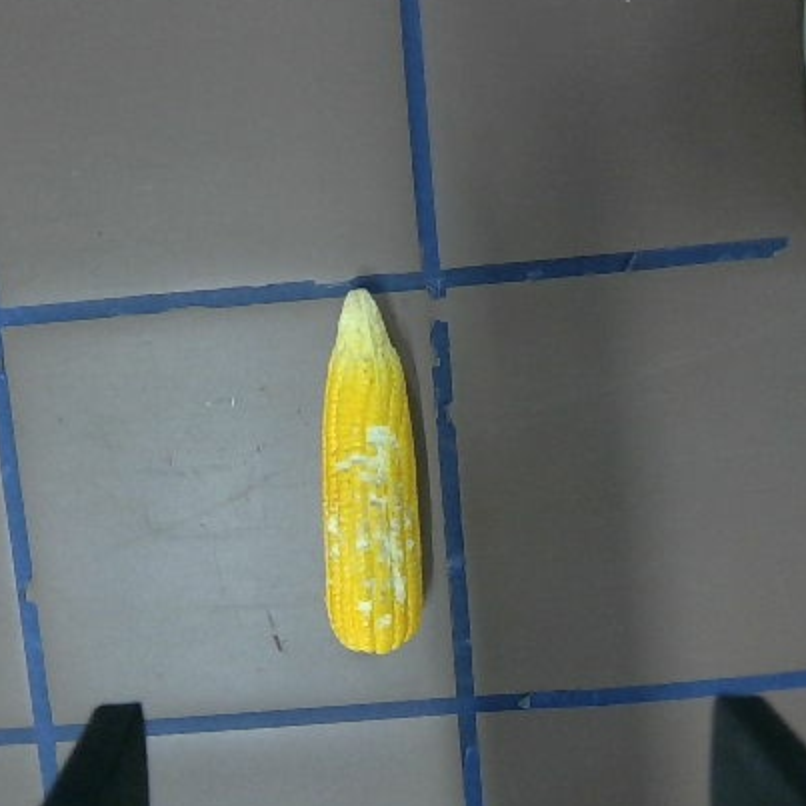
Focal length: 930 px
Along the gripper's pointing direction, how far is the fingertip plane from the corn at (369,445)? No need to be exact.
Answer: 11 inches or so.
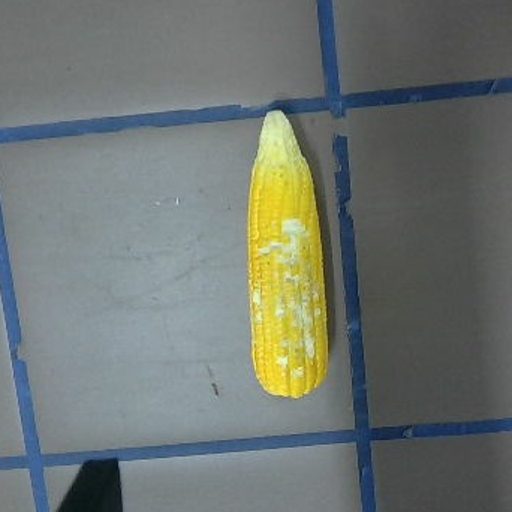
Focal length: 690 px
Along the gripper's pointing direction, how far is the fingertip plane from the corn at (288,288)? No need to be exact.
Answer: 10 inches or so.
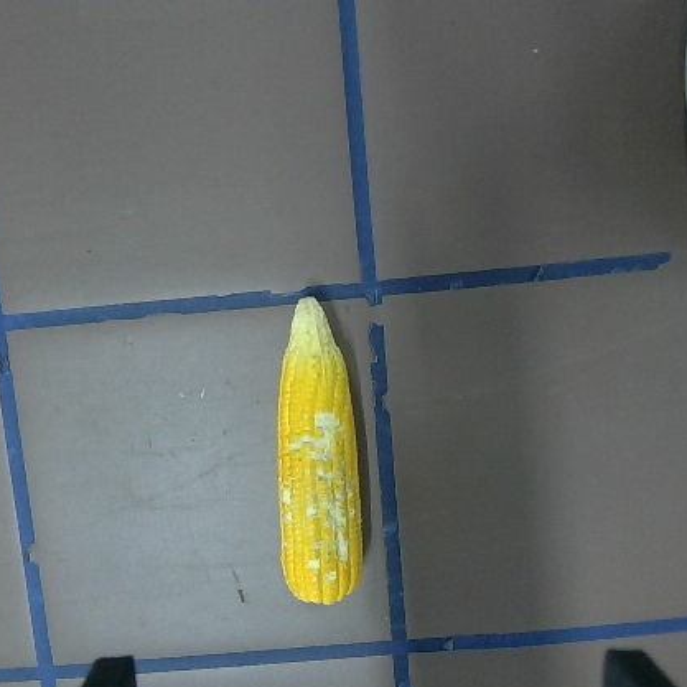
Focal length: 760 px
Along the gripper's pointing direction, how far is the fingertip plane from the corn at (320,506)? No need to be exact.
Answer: 11 inches or so.
